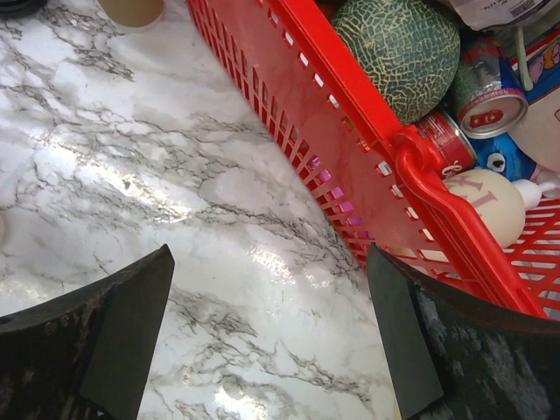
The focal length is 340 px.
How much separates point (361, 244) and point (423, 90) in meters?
0.144

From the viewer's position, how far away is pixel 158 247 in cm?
35.7

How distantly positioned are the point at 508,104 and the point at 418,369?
27.1cm

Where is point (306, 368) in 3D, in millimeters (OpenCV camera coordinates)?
(26, 167, 363)

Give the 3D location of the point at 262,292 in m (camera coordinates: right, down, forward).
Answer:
(-0.022, 0.086, 0.368)

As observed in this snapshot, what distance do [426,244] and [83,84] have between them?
1.242 feet

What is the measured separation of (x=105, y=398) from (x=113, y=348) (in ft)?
0.042

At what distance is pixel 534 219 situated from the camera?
0.320 meters

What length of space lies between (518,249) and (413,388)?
25.8 centimetres

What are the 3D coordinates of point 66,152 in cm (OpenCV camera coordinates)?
(-22.5, -6.2, 35.6)

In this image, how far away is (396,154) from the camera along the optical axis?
151 mm

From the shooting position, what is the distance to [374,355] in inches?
14.86

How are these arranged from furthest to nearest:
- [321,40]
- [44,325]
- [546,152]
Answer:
[546,152] → [321,40] → [44,325]

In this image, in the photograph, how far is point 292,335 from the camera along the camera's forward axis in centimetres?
36.6

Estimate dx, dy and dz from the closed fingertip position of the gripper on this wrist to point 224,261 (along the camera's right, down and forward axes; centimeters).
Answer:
(-5.6, 3.3, 21.7)

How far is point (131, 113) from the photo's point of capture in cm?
37.4

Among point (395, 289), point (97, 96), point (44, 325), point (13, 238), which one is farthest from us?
point (97, 96)

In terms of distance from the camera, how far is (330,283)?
0.381 metres

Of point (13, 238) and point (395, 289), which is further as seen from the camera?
point (13, 238)

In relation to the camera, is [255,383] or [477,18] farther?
[255,383]

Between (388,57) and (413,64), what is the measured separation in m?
0.020

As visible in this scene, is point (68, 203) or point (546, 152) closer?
point (546, 152)

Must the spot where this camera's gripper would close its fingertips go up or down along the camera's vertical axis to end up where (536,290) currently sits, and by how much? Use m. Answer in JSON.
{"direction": "down", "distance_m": 0.035}

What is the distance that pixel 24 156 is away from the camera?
348mm

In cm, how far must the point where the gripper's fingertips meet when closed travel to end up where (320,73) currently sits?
9.3

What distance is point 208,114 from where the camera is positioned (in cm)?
38.8

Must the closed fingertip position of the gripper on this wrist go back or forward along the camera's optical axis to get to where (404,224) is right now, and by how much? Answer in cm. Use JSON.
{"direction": "forward", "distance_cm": 6.4}
